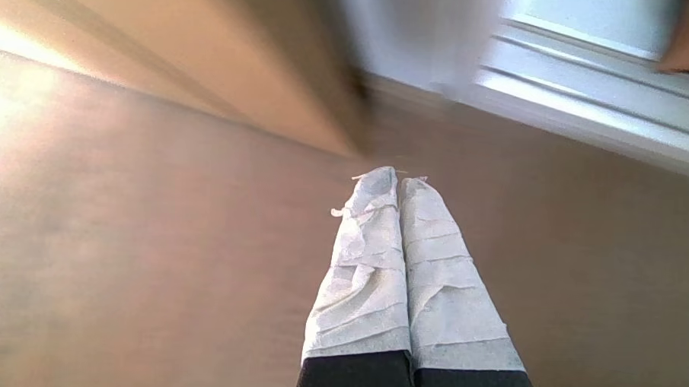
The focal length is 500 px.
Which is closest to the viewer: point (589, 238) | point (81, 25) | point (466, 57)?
point (81, 25)

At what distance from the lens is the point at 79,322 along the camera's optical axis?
76.0cm

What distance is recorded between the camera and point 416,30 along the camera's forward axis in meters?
0.48

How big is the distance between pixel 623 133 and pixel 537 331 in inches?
11.37

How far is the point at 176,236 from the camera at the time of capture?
75.1 centimetres

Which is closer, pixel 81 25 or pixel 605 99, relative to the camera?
pixel 81 25

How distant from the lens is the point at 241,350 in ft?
2.39

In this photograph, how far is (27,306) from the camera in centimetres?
77.2

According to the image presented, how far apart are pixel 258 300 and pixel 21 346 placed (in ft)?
1.28

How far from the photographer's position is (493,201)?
0.70 metres

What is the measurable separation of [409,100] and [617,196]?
0.32 metres

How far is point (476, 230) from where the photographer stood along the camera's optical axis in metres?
0.70

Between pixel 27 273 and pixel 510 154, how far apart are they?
29.98 inches

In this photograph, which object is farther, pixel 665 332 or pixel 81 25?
pixel 665 332

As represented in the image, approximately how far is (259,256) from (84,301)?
289mm

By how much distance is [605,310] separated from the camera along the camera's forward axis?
675 mm

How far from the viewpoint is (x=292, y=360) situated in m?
0.73

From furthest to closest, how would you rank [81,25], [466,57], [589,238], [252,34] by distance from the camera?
[589,238] → [466,57] → [81,25] → [252,34]

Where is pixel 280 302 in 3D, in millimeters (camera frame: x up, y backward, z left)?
(-161, -726, 94)

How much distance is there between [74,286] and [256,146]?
361 millimetres

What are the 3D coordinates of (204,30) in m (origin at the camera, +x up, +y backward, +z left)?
(0.091, -0.281, 0.079)

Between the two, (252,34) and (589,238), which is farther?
(589,238)

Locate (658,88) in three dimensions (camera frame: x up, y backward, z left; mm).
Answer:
(132, -621, -395)
